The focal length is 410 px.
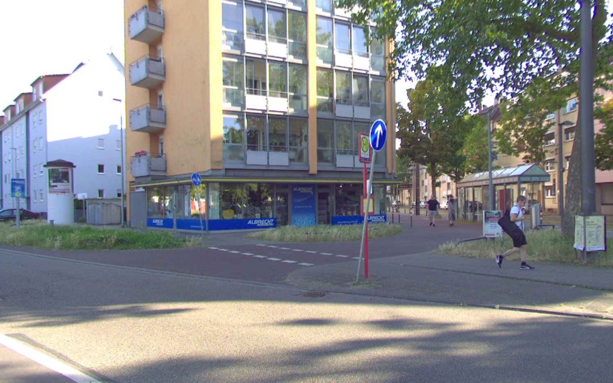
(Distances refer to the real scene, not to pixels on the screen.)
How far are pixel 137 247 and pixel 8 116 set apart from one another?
57.7 meters

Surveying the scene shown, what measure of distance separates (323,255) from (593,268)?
7.10 metres

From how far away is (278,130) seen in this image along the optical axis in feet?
75.1

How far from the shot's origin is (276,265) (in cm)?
1118

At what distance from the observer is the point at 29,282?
894 cm

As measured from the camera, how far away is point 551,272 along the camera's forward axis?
349 inches

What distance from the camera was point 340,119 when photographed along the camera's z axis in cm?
2279

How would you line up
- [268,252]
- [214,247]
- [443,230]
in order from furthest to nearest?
[443,230] > [214,247] > [268,252]

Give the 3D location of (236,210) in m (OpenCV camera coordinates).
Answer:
(-4.40, 1.20, 26.21)

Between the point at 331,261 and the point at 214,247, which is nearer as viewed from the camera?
the point at 331,261

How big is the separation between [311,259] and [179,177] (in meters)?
13.9

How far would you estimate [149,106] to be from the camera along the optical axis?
86.3ft

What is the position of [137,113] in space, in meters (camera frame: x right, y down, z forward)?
(-10.00, -4.46, 24.85)

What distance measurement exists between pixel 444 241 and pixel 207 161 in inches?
464

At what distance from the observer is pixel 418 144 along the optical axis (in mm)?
31524

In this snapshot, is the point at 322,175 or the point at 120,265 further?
the point at 322,175

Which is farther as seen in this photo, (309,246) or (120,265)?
(309,246)

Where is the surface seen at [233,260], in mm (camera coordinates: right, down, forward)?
(-2173, 1988, 12320)

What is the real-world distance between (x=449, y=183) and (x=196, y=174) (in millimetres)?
63271

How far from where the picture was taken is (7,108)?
2275 inches

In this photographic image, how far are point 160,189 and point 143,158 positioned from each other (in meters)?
1.98

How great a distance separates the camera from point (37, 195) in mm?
46620

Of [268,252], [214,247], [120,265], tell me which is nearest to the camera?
[120,265]
